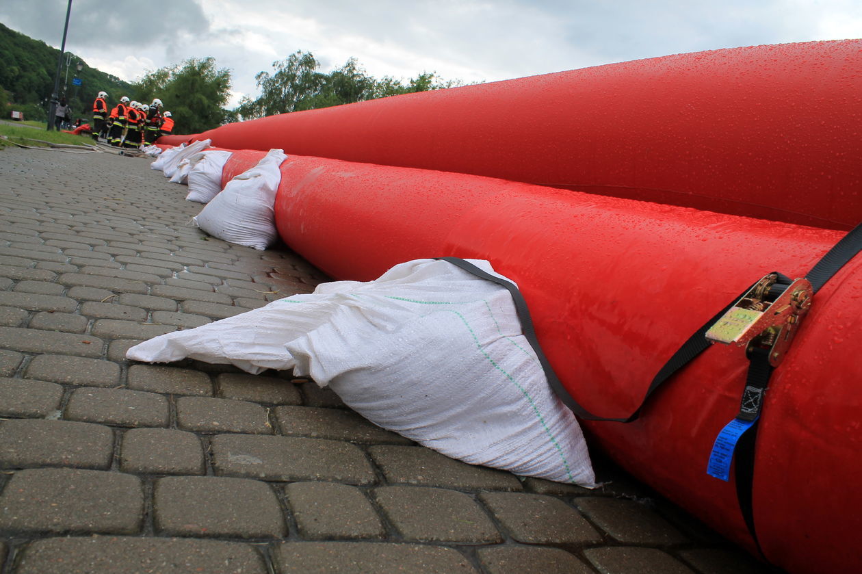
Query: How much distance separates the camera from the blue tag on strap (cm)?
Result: It's 83.3 cm away.
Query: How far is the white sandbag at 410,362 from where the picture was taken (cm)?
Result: It's 106.0 cm away.
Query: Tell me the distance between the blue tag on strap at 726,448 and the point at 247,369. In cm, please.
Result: Looks like 69.6 cm.
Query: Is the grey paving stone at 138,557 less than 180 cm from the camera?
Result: yes
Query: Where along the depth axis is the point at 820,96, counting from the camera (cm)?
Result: It's about 112.0 cm away.
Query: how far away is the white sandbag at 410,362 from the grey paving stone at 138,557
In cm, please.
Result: The distance is about 41.8 cm.
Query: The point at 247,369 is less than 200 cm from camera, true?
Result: yes
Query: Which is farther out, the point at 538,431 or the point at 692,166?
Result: The point at 692,166 is farther.
